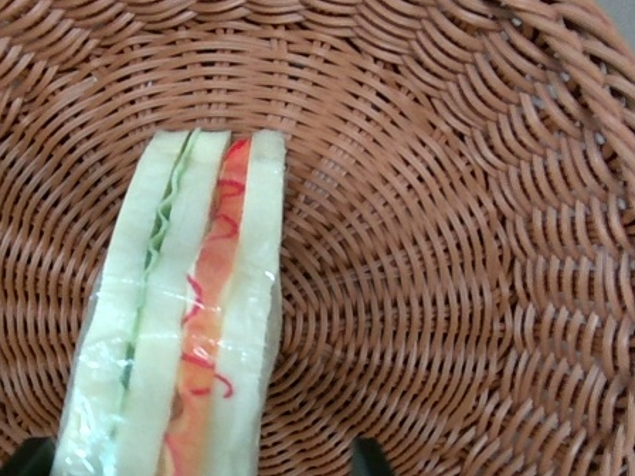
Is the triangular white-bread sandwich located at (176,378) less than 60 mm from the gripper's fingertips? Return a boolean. true
